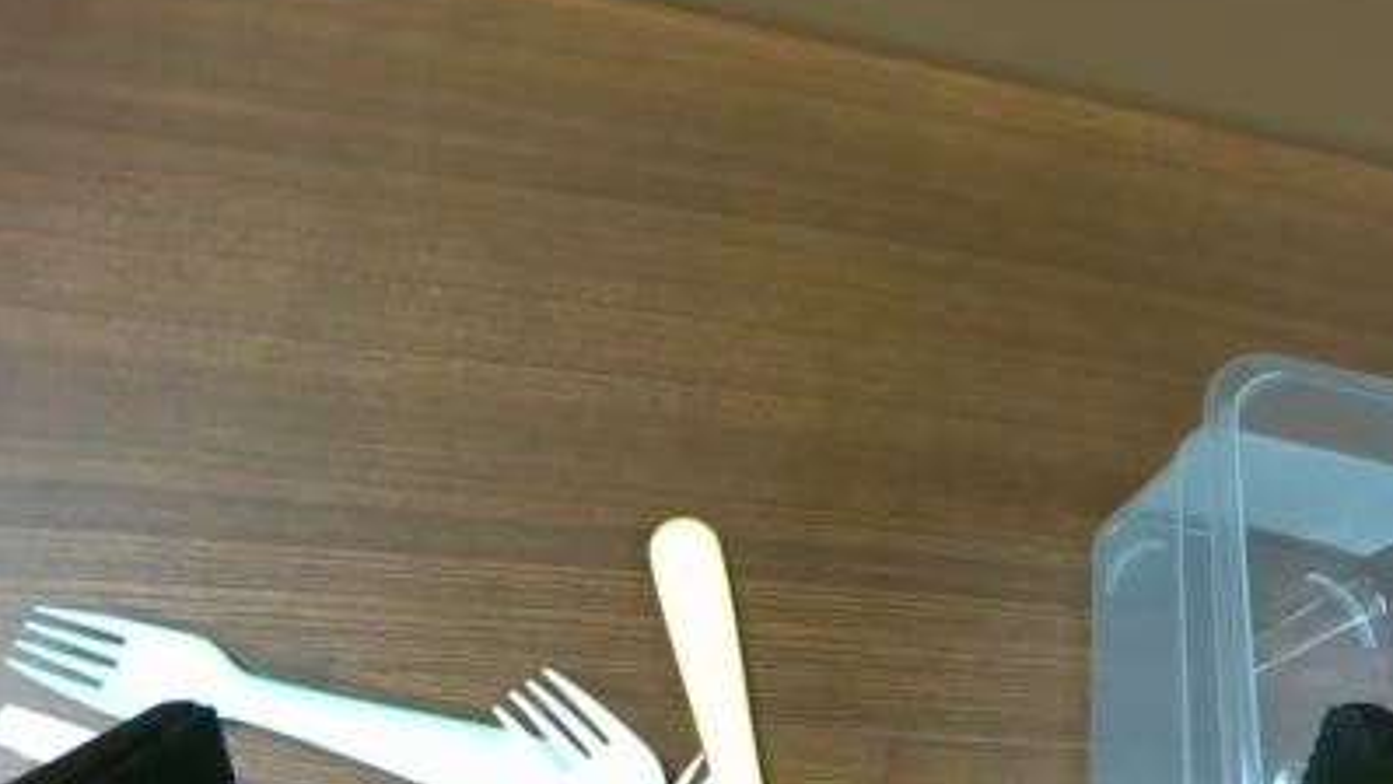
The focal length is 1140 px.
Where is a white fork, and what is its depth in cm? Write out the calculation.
Pixel: (134, 666)
Edges: (17, 641), (566, 780)
Apparent size = sqrt((566 - 17)**2 + (780 - 641)**2) = 566 px
Real size ~ 15.5 cm
Depth = focal length * real size / apparent size = 1140 * 15.5 / 566 = 31.2 cm
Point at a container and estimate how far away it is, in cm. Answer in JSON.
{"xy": [1380, 547], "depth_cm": 38.8}
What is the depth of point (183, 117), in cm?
40.1
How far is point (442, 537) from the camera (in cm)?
34.6
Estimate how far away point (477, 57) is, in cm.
44.0
